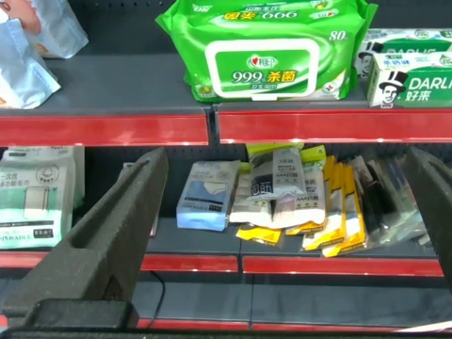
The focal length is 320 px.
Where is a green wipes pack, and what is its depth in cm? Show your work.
Location: (266, 52)
Edges: (178, 51), (353, 51)
Size in pixels = 353 − 178 = 175 px
Real size ≈ 18.2 cm
Depth = focal length × real size / size in pixels = 320 × 18.2 / 175 = 33.3 cm
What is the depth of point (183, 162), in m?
0.869
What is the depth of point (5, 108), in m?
0.420
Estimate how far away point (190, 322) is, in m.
0.962
